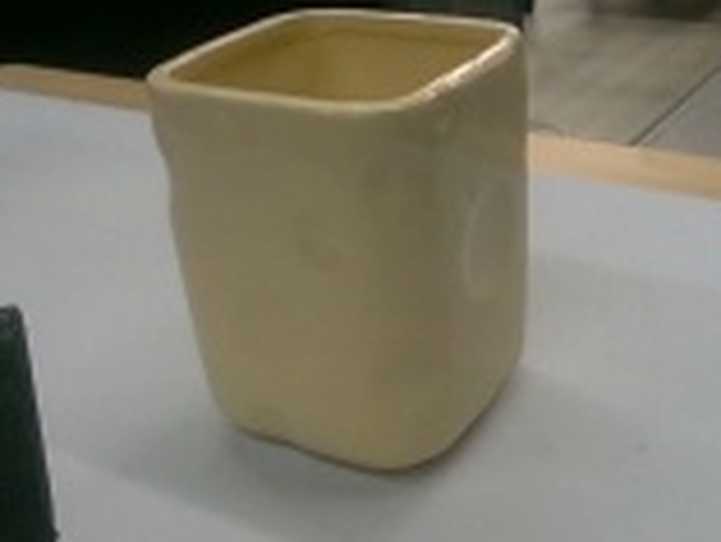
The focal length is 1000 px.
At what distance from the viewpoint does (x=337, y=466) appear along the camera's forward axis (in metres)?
0.294

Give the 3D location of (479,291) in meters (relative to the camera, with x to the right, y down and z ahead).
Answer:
(0.034, 0.006, 0.276)

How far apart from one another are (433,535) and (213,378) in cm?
8.3

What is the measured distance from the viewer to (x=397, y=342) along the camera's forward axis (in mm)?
260

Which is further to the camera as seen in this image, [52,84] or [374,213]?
[52,84]

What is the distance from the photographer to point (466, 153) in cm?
25.4

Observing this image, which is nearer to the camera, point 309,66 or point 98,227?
point 309,66

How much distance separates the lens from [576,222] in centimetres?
43.0

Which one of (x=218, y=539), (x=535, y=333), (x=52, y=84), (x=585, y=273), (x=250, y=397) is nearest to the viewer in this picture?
(x=218, y=539)

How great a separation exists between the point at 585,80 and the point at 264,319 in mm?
2794

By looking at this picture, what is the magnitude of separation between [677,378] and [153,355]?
0.182 metres

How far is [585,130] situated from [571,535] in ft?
7.864

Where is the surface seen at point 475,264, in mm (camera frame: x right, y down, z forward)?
(32, -1, 272)

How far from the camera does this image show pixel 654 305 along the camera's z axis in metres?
0.362

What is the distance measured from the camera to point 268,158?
24.7 cm

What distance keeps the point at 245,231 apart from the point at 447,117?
59 millimetres

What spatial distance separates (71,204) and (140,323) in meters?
0.138

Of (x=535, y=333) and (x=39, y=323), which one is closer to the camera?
(x=535, y=333)

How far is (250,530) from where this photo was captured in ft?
0.890

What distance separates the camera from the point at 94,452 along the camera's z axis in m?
0.312

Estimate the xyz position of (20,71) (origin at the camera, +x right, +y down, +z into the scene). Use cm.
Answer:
(-25.7, -15.0, 80.0)

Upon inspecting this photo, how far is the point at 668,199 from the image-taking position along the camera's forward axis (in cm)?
44.4

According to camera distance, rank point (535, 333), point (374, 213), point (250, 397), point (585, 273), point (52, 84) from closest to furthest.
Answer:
point (374, 213)
point (250, 397)
point (535, 333)
point (585, 273)
point (52, 84)
